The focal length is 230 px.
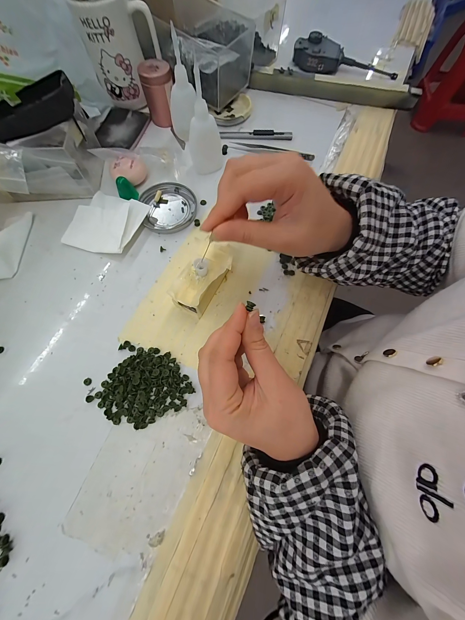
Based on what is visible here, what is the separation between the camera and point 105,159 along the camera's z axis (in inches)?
12.30

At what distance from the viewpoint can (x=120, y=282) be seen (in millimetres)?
274

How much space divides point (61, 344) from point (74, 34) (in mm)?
432

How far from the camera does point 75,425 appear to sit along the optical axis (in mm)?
223

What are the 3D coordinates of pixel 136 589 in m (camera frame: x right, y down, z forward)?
(-0.077, 0.222, 0.185)

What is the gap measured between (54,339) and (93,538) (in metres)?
0.187

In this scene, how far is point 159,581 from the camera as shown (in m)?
0.186

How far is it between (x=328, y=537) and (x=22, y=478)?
265 mm

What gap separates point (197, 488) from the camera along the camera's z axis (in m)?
0.205

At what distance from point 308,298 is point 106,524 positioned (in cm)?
28.8

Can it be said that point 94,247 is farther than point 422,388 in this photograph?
Yes

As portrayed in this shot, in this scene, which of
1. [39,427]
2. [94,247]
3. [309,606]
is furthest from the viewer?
[94,247]

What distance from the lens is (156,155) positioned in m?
0.312

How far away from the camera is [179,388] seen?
23.0 centimetres

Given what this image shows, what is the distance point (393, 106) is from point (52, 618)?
0.734m

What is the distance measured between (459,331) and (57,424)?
1.202ft

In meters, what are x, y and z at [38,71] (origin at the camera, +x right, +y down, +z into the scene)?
(-0.288, -0.355, 0.332)

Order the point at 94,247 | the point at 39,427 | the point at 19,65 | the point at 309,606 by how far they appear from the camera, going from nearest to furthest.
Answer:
1. the point at 309,606
2. the point at 39,427
3. the point at 94,247
4. the point at 19,65

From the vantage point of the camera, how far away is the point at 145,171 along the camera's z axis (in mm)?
322

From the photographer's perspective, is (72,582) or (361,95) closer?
(72,582)

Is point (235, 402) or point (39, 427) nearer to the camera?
point (235, 402)

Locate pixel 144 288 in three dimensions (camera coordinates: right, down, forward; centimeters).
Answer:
(-10.6, -2.6, 27.1)

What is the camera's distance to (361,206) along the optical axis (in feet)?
0.591
